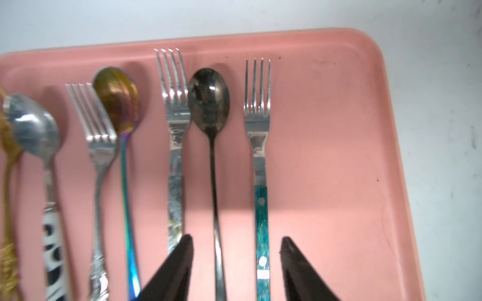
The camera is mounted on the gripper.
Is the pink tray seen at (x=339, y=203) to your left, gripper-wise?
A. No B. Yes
A
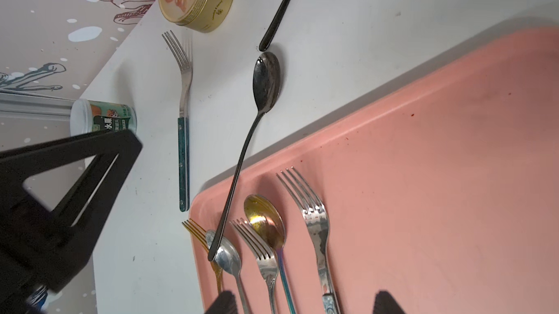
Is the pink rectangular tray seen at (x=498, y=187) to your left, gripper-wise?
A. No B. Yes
A
